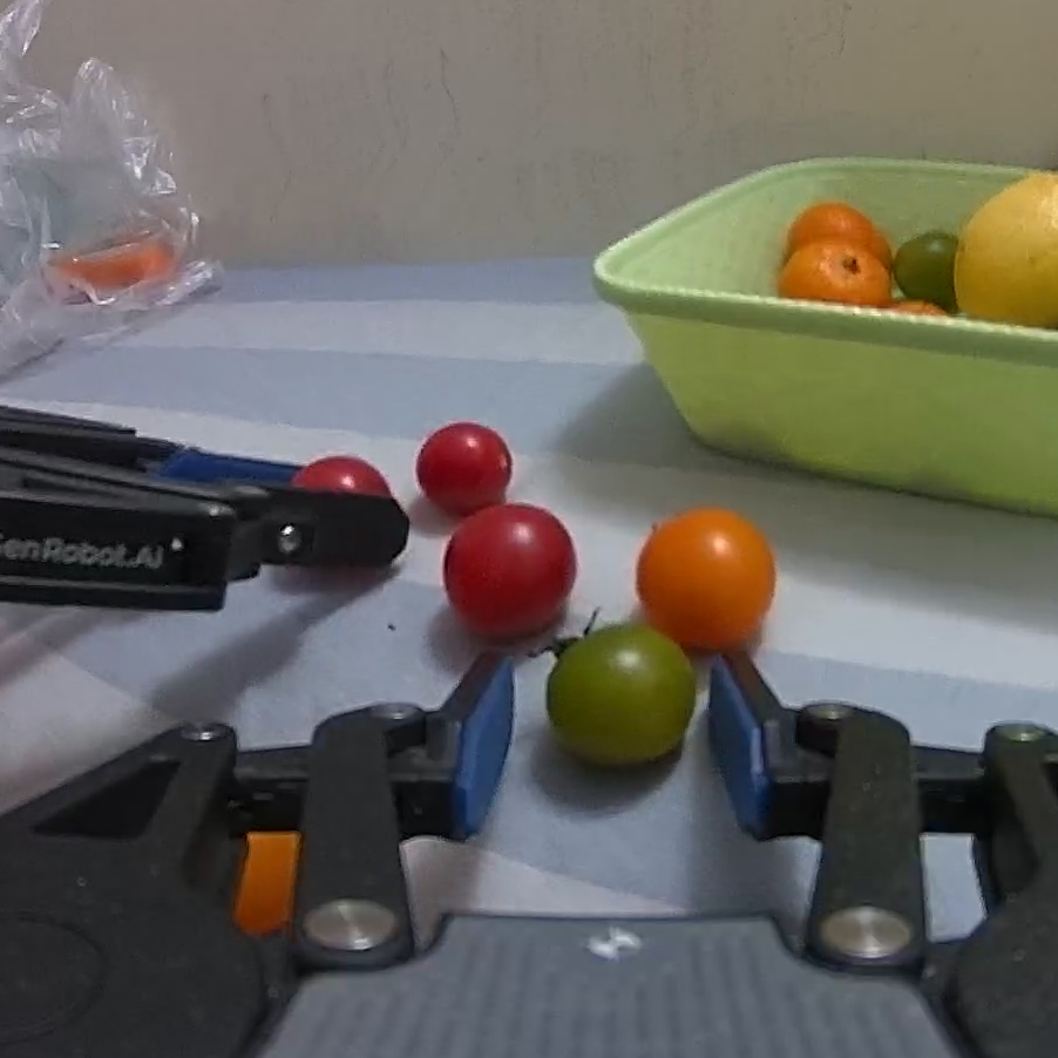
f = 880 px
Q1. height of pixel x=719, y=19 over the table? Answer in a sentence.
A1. Pixel x=719, y=19 is 11.0 cm above the table.

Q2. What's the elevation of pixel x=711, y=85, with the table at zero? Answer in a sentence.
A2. Pixel x=711, y=85 is 7.8 cm above the table.

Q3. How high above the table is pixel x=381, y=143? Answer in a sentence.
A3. Pixel x=381, y=143 is 6.7 cm above the table.

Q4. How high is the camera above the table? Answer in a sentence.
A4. The camera is 13.8 cm above the table.

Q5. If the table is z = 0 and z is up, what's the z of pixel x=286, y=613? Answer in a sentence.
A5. Relative to the table, the height of pixel x=286, y=613 is 0.0 cm.

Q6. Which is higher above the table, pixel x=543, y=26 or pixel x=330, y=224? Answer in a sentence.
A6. The one that's higher is pixel x=543, y=26.

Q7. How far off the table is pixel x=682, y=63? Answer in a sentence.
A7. Pixel x=682, y=63 is 9.0 cm above the table.

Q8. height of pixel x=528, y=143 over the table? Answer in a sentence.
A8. Measured up from the table, pixel x=528, y=143 is at 5.6 cm.

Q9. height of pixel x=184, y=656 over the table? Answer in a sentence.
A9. Pixel x=184, y=656 is 0.0 cm above the table.

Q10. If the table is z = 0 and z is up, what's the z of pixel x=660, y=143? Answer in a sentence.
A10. Measured up from the table, pixel x=660, y=143 is at 5.1 cm.

